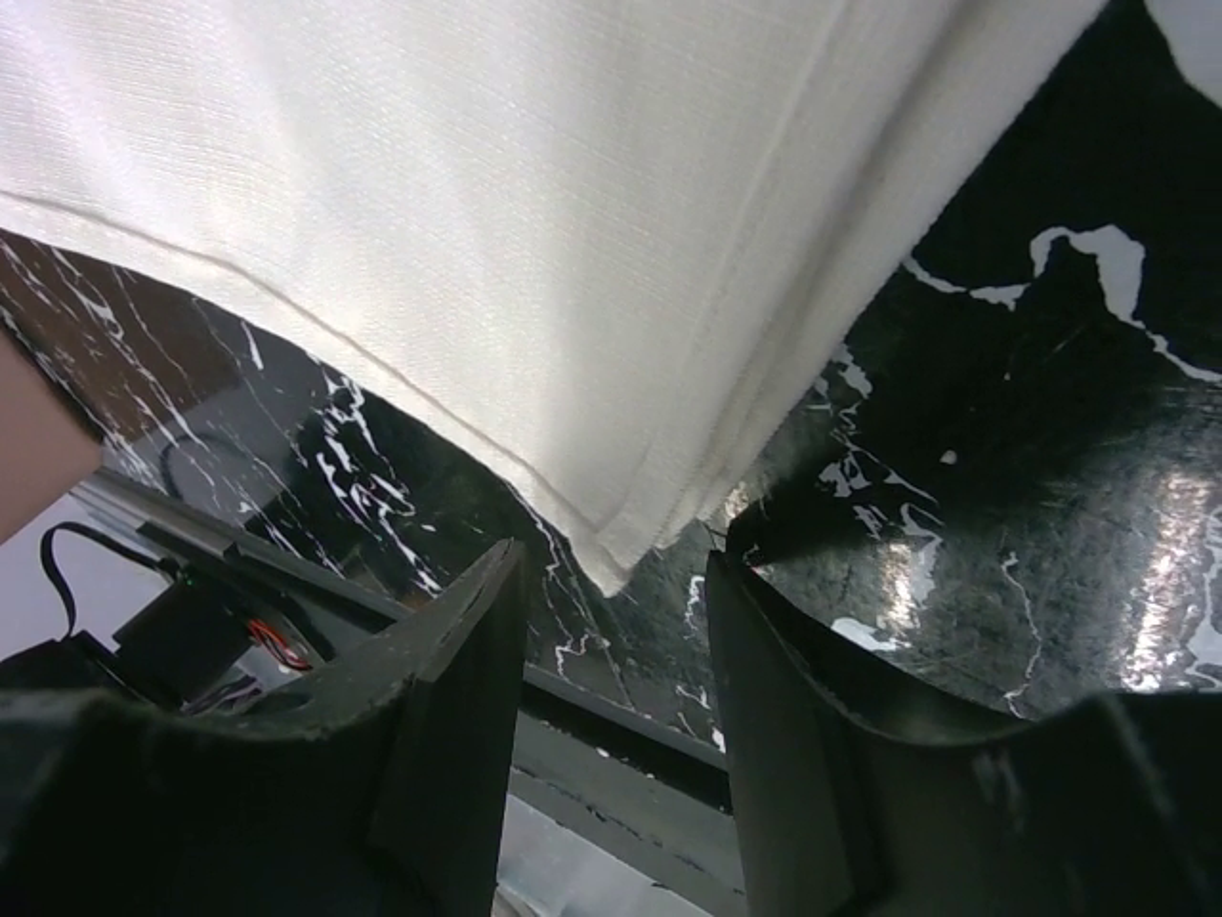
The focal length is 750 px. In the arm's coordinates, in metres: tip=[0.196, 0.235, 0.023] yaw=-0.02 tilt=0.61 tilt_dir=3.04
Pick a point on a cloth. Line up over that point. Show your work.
Cloth: pixel (587, 230)
Going straight down, the gripper lands at: (609, 564)
Gap right in the image ≈ -0.007 m
Gap up in the image ≈ 0.068 m
Image right, in the arm's axes = (cos(yaw), sin(yaw)) = (cos(-0.02), sin(-0.02)) = (1.000, -0.020)
Image up, in the arm's axes = (-sin(yaw), cos(yaw)) = (0.020, 1.000)
Move = gap right × image right + gap up × image up = -0.007 × (1.000, -0.020) + 0.068 × (0.020, 1.000) = (-0.006, 0.068) m
Target = tip + move = (0.196, 0.235) + (-0.006, 0.068) = (0.190, 0.303) m
Length of the move = √((-0.006)² + 0.068²) = 0.068 m
Lined up already (within 0.02 m)? 0.068 ≥ 0.02, so no
